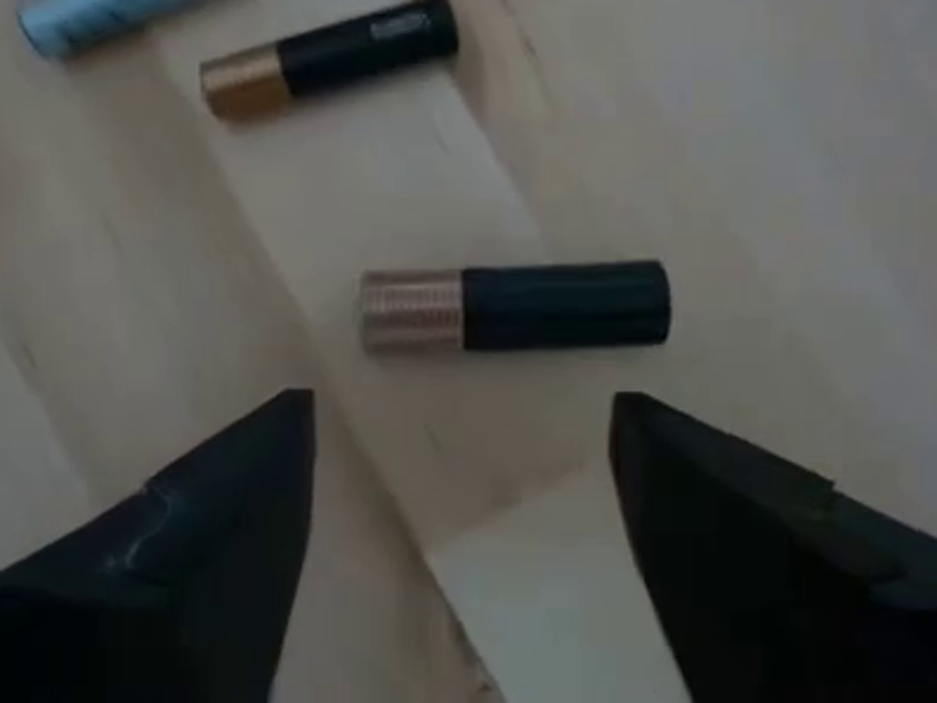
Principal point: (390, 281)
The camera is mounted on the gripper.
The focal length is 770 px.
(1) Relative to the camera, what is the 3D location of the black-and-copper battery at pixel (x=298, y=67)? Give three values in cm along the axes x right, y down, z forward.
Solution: (-1.6, -3.6, 12.7)
